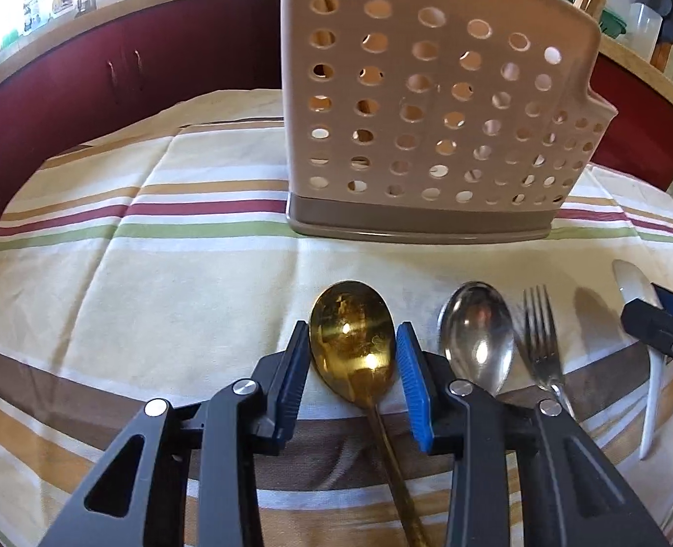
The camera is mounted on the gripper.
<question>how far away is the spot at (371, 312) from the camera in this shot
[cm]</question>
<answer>11.8 cm</answer>
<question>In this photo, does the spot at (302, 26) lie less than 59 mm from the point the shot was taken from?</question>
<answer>No</answer>
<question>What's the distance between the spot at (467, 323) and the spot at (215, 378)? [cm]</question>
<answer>11.1 cm</answer>
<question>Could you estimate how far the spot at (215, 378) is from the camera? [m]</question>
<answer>0.119 m</answer>
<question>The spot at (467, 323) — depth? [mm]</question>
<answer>120 mm</answer>
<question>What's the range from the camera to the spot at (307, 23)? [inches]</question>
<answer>3.2 in</answer>
